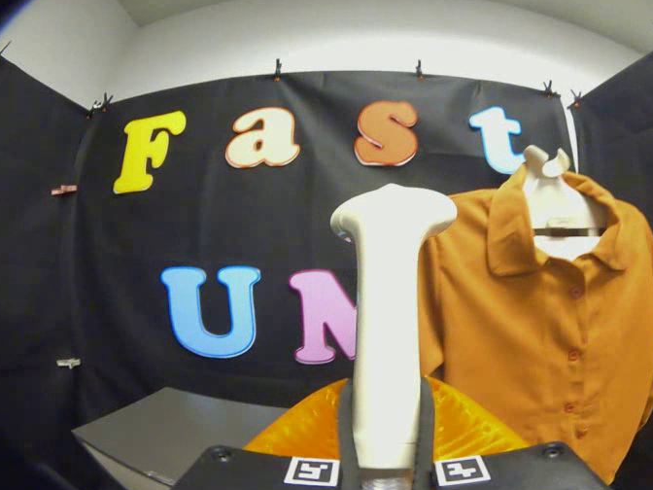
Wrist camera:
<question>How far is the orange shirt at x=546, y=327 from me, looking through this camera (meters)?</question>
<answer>0.312</answer>
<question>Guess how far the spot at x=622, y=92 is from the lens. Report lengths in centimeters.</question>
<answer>60.0</answer>
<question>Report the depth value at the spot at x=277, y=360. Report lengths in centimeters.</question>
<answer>85.0</answer>
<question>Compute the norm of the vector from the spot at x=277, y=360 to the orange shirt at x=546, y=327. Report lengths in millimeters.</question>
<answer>726</answer>
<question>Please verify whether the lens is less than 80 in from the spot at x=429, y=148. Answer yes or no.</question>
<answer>yes</answer>
